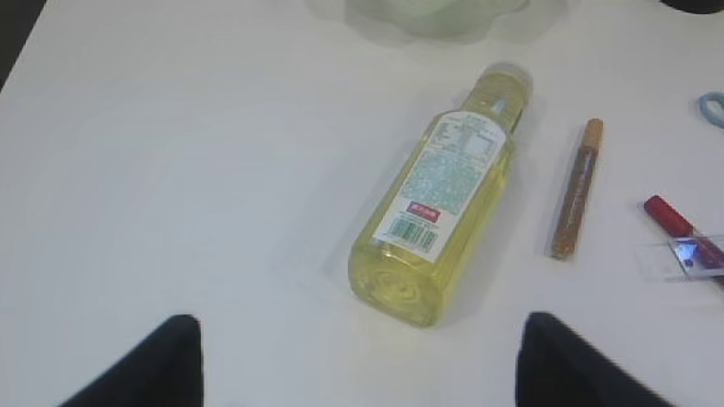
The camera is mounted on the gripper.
### sideways offset the bottle near x=412, y=250 vs gripper
Report lengths in cm.
Right 3.1 cm

### How far must the jaws travel forward to reach the level of the bottle near x=412, y=250? Report lengths in cm.
About 20.9 cm

